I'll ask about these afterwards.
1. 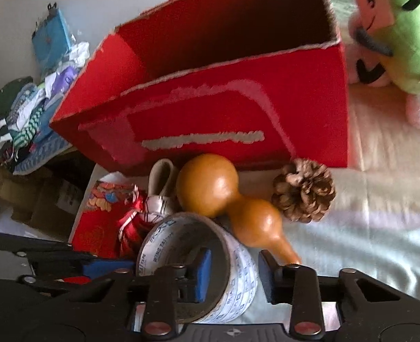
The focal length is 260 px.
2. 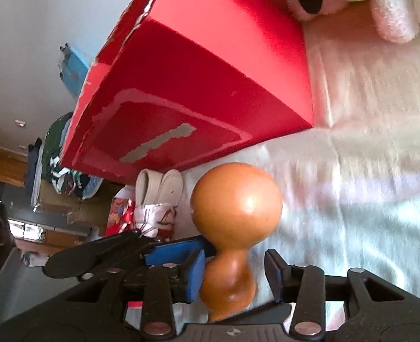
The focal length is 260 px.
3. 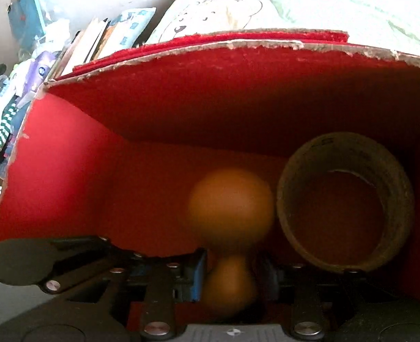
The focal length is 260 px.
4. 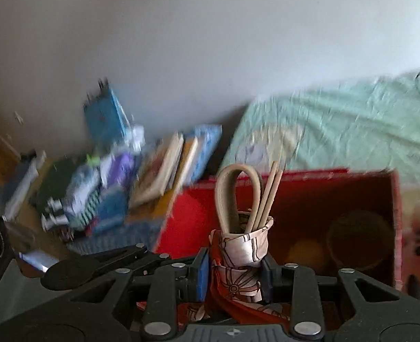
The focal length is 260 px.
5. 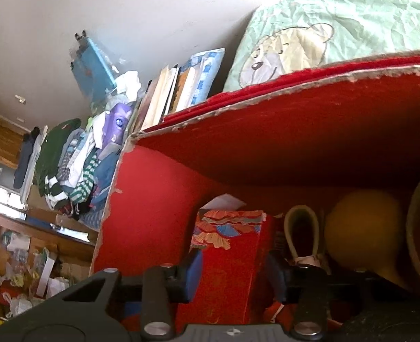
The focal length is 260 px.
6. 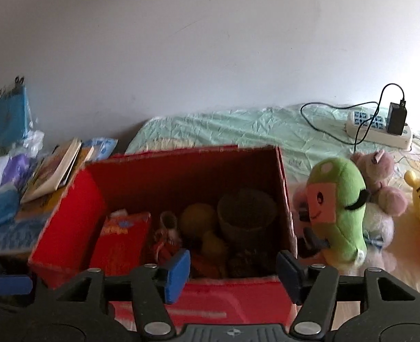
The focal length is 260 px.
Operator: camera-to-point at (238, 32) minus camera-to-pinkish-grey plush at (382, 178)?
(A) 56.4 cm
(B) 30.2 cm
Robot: (B) 30.2 cm
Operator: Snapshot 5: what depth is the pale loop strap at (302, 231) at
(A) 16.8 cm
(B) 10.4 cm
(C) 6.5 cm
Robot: (A) 16.8 cm
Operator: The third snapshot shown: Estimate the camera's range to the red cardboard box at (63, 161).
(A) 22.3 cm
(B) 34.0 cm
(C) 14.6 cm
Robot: (A) 22.3 cm
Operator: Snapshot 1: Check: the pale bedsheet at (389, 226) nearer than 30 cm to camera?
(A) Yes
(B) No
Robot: (A) Yes
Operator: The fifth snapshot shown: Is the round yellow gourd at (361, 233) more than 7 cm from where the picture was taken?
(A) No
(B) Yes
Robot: (B) Yes
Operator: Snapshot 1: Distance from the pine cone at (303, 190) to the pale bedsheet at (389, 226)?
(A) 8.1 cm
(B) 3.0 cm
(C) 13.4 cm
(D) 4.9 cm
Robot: (A) 8.1 cm
